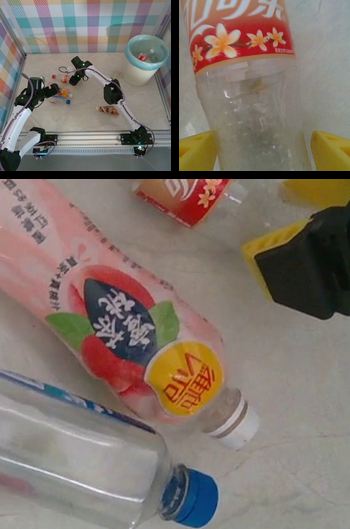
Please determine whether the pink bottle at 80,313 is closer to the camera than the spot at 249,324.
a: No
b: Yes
b: Yes
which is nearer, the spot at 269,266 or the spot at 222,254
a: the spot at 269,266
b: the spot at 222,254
a: the spot at 269,266
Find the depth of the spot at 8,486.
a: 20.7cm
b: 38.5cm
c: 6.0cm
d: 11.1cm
a: 20.7cm
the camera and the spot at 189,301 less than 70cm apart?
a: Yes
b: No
a: Yes
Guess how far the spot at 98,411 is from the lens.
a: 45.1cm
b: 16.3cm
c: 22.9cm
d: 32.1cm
c: 22.9cm
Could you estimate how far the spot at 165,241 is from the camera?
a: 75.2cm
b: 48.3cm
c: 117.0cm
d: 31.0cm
d: 31.0cm
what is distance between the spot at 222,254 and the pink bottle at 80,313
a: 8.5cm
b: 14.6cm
b: 14.6cm
